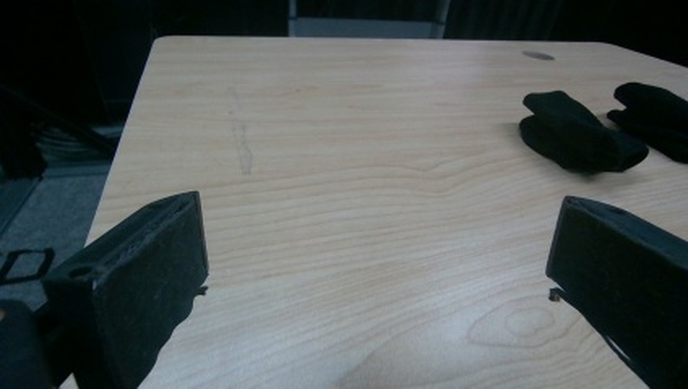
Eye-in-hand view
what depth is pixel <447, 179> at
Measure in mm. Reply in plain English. In this image, the depth of pixel <447, 179> is roughly 241 mm.
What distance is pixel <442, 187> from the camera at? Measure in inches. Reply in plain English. The estimated depth of pixel <442, 187> from the camera is 9.2 in.
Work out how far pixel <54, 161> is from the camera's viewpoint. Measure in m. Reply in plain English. The camera sees pixel <54, 161> at a depth of 1.128 m.
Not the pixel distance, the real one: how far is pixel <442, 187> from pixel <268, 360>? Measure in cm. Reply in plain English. The straight-line distance between pixel <442, 187> and pixel <268, 360> is 15.4 cm.
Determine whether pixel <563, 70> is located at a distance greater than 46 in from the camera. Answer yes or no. No
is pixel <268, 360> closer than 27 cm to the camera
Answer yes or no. Yes
